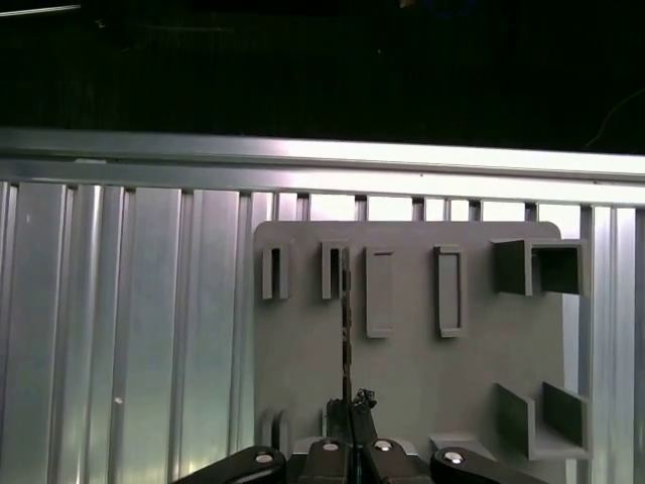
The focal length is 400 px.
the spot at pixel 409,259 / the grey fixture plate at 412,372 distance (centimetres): 7.5
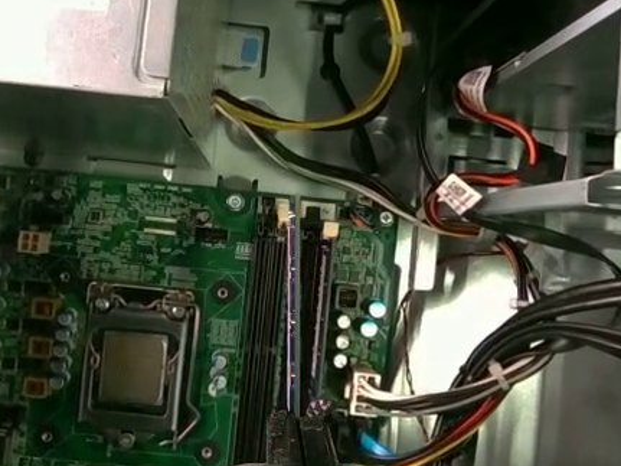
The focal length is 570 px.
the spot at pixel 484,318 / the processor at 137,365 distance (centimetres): 17.3
